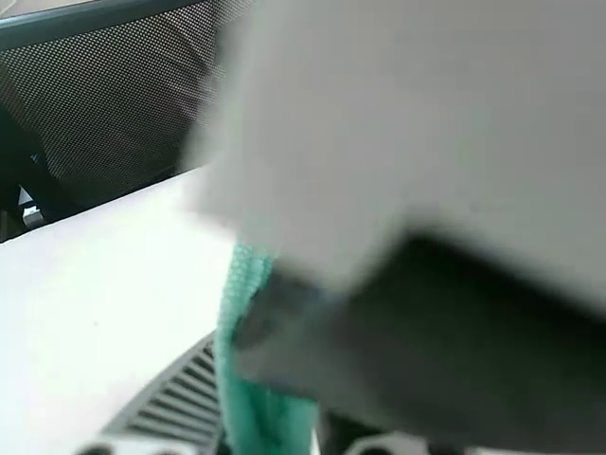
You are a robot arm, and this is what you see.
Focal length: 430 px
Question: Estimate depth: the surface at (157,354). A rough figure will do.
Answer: 0.28 m or so.

